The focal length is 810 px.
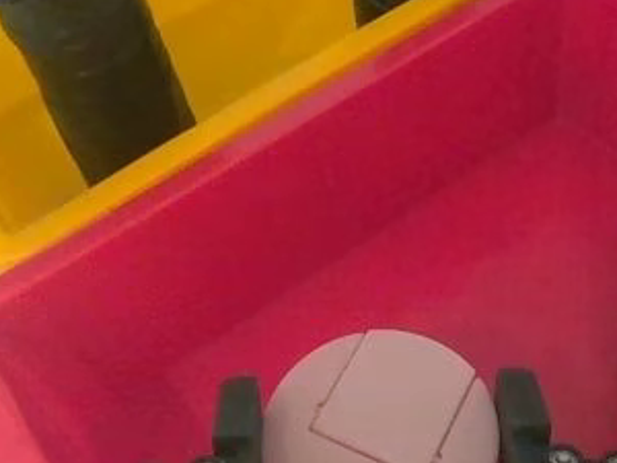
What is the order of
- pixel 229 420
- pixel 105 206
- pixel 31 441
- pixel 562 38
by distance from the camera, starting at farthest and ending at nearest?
pixel 562 38, pixel 105 206, pixel 31 441, pixel 229 420

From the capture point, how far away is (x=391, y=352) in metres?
0.172

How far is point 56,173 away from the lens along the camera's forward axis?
0.351 metres

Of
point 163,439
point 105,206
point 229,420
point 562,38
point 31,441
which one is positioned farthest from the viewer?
point 562,38

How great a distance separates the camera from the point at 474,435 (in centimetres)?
16.0

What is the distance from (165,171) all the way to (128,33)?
53mm

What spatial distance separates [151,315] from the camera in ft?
0.848

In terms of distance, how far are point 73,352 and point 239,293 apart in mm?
58

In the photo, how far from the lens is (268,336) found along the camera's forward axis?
0.280m

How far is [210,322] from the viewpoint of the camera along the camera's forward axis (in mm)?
275

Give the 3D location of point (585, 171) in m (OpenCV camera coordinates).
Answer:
(0.103, -0.022, 0.297)

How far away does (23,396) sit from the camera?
0.213m

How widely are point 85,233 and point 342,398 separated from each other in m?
0.103

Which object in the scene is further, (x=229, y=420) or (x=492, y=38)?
(x=492, y=38)

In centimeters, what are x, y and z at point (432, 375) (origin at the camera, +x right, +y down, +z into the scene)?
(2.6, 3.0, 16.8)

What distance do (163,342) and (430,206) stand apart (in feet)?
0.356

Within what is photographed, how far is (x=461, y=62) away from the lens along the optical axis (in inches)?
10.73

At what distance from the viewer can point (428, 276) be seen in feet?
0.928

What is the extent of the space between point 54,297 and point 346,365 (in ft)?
0.331

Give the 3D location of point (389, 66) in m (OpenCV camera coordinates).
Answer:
(0.026, -0.053, 0.259)

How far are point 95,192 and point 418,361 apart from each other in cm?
11.9

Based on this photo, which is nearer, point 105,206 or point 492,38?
point 105,206
